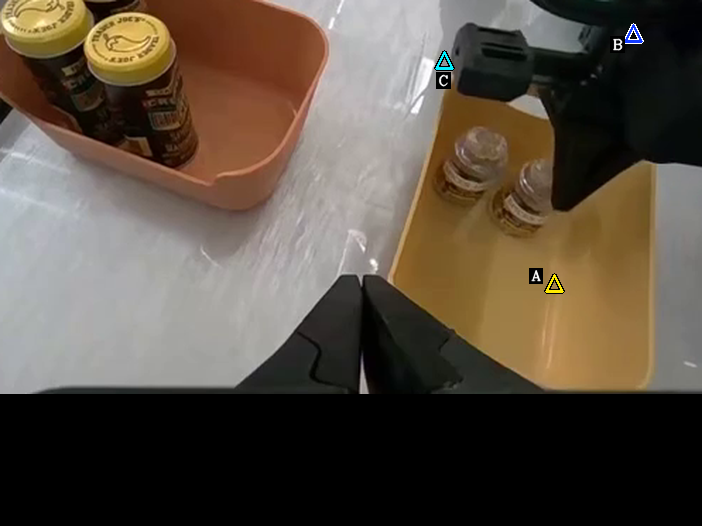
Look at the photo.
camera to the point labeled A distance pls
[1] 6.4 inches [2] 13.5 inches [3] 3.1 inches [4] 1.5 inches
[2]
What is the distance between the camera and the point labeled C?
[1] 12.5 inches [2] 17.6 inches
[2]
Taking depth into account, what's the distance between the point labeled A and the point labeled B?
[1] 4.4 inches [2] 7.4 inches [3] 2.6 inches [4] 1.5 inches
[2]
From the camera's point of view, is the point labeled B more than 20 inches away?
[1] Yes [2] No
[2]
